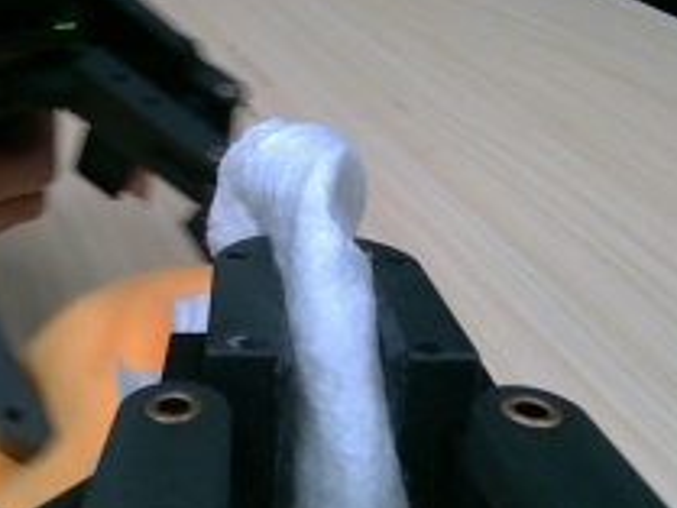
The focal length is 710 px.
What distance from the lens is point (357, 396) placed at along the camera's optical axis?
82 mm

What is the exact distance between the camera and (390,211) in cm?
33.7

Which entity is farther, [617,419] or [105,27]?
[617,419]

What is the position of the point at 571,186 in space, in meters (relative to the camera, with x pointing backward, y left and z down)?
(-0.366, -0.113, -0.034)

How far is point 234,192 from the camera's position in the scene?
0.428 ft

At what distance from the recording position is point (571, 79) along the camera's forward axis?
456mm

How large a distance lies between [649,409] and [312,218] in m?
0.21

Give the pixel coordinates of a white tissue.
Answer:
(315, 325)

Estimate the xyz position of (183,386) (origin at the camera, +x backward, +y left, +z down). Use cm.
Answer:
(-7.0, 1.6, 1.3)

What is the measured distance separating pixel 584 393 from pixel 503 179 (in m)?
0.13

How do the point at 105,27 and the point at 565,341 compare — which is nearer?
the point at 105,27

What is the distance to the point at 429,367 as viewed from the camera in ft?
0.25

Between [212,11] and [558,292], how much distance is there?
32.3cm

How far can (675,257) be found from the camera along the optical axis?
0.33m

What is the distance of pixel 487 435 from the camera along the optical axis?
67mm

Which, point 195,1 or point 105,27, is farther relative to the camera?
point 195,1

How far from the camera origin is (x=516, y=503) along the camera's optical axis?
0.197 ft

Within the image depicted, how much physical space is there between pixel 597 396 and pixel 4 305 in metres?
0.23
